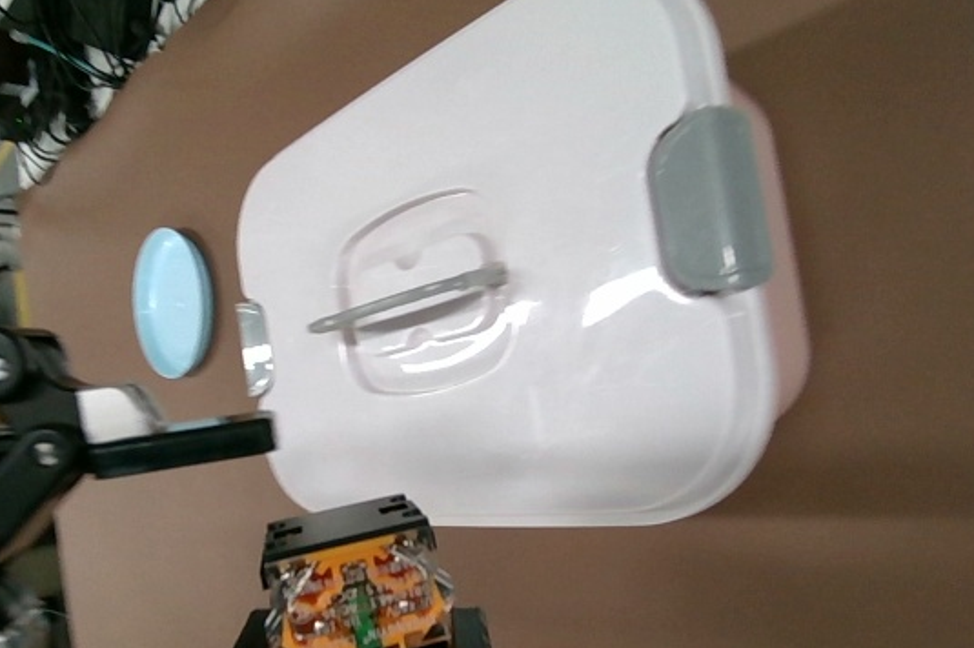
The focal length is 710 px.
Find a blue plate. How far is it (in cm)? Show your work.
Position in the image: (172, 275)
Edge pixels: (173, 230), (173, 377)
Size in pixels = 377 − 230 = 147 px
Real size ≈ 18.3 cm
Distance from the camera = focal length × real size / size in pixels = 710 × 18.3 / 147 = 88.4 cm
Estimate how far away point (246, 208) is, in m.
0.469
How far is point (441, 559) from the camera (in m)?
0.589
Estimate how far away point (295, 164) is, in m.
0.432
